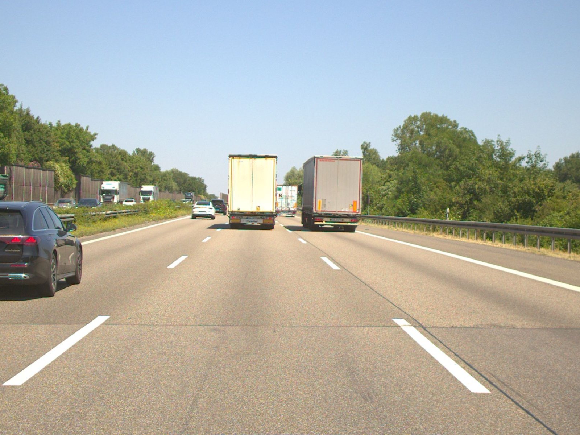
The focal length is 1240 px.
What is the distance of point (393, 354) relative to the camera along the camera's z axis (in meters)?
12.3

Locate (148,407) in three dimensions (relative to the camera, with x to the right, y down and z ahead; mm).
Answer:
(-1032, 1379, 9048)

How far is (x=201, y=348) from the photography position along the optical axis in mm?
12699

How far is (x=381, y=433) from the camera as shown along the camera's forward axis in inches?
325

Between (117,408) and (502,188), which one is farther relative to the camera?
(502,188)

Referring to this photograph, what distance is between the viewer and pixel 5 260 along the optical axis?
53.3 ft

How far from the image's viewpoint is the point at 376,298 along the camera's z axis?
750 inches

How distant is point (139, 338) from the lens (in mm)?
13488

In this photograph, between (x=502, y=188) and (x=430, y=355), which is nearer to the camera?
(x=430, y=355)

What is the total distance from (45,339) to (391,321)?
14.8 ft

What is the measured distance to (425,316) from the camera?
1613 centimetres

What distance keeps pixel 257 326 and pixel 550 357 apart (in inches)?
152

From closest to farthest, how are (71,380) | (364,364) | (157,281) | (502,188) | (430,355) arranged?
(71,380) → (364,364) → (430,355) → (157,281) → (502,188)

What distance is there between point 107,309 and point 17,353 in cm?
459

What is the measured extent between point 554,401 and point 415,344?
3.53 meters

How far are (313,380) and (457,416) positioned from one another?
202 centimetres

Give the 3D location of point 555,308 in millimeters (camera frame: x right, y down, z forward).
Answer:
(3745, 1280, 17626)

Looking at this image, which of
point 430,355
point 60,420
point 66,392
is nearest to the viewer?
point 60,420

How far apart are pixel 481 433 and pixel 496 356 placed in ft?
13.7

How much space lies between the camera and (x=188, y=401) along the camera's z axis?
30.7ft

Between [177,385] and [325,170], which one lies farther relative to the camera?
[325,170]

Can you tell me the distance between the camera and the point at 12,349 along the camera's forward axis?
40.5ft

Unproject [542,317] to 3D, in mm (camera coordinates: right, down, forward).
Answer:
(3283, 1292, 16232)
